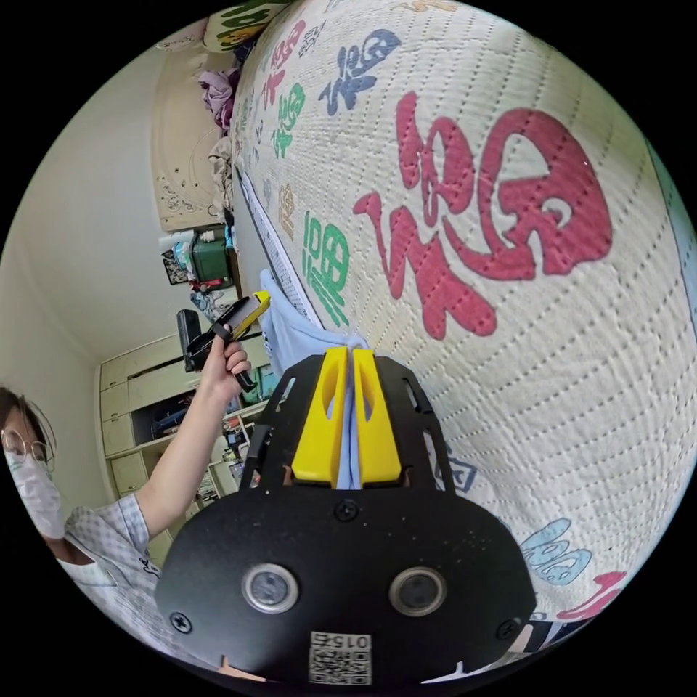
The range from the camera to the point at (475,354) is 99 mm.
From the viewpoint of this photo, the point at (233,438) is 2497 mm away.
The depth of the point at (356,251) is 162 mm.
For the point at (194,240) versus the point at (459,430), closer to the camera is the point at (459,430).
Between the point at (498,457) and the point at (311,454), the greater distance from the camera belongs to the point at (498,457).
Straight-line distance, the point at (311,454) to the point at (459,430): 107 mm.
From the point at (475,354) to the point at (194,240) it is 2490 mm.
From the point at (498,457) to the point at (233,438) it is 3213 mm.
